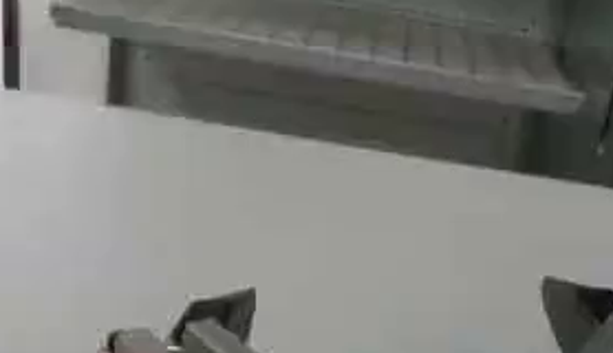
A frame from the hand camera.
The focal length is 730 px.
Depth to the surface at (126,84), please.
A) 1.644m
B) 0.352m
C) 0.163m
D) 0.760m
A
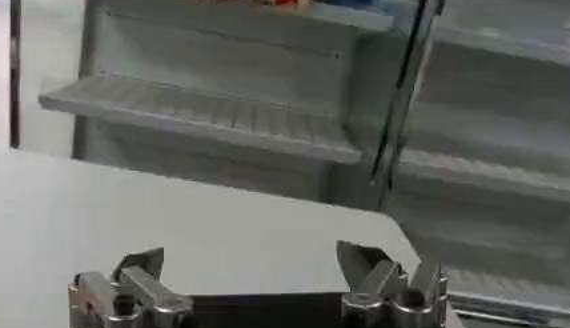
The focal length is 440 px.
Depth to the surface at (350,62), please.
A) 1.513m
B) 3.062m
A
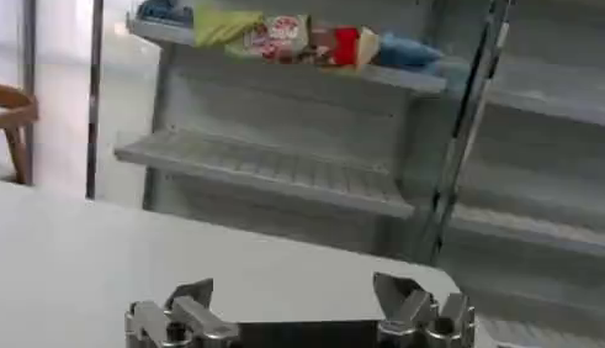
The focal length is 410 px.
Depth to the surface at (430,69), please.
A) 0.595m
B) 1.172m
B
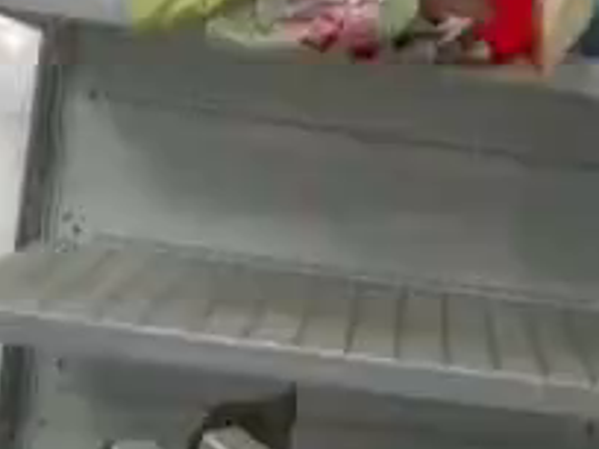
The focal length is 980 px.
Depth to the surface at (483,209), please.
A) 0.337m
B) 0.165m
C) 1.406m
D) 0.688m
C
